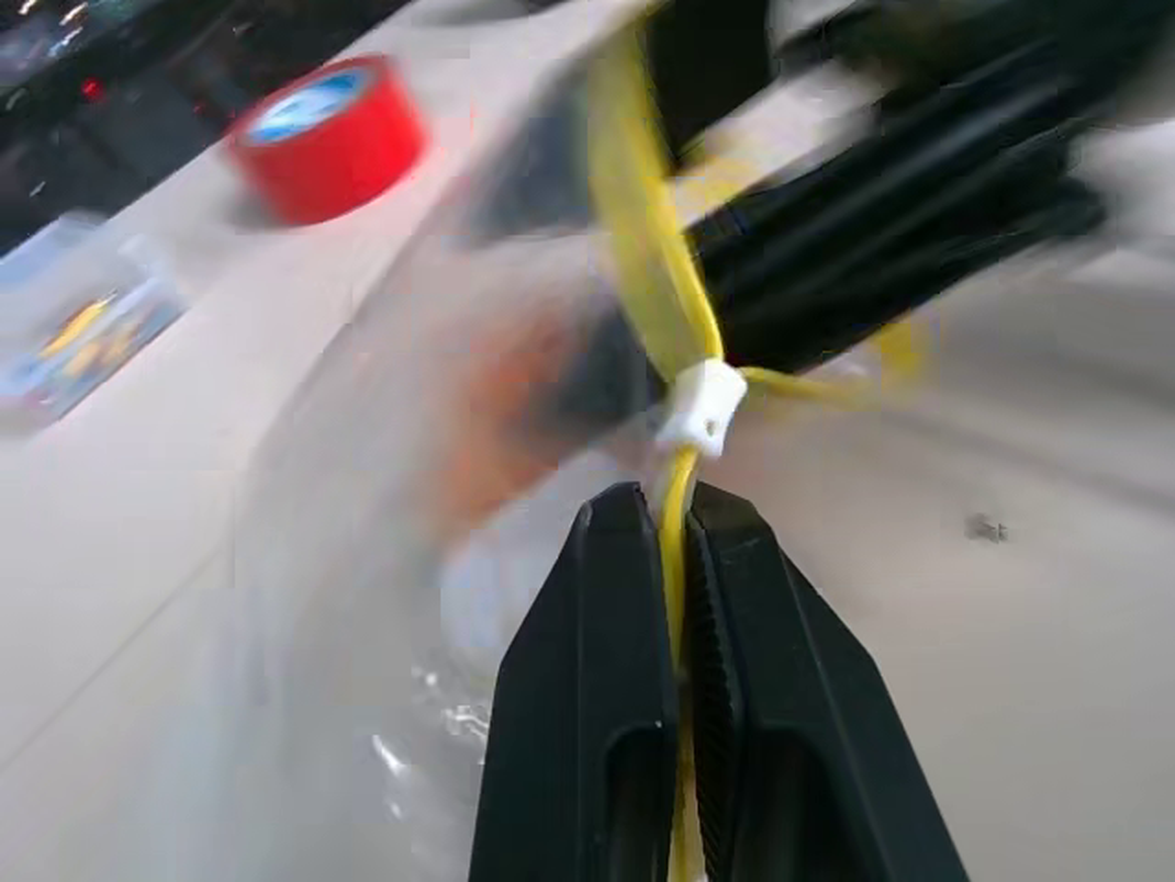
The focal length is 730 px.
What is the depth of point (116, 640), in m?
0.236
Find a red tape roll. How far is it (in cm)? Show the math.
Position in the image: (333, 138)
Endpoints: (252, 184), (408, 99)
Size in the image = √((408 - 252)² + (184 - 99)²) = 178 px
Physical size ≈ 10.0 cm
Distance from the camera = focal length · physical size / size in the image = 730 · 10.0 / 178 = 41.0 cm
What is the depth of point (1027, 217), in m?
0.107
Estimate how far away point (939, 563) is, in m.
0.161
